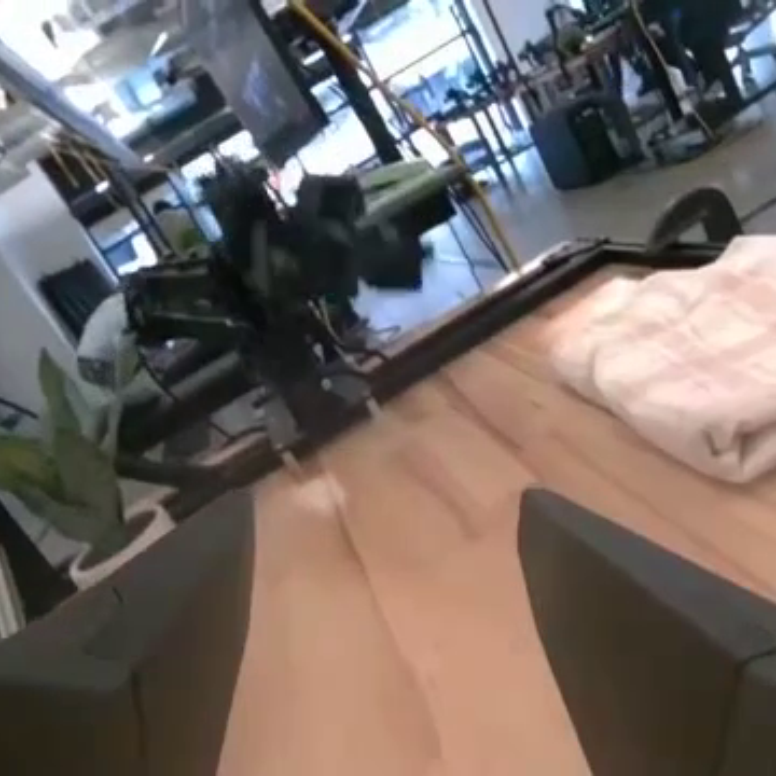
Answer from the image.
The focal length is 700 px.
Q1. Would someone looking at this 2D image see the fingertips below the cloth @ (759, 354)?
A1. Yes.

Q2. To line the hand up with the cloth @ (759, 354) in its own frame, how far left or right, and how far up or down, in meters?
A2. The gripper should go 0.251 m to the right and 0.072 m down.

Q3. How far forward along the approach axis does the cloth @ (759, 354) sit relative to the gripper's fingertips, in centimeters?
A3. 30.9 cm or so.

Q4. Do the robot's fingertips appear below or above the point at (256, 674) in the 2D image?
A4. The robot's fingertips appear above the point at (256, 674) in the 2D image.

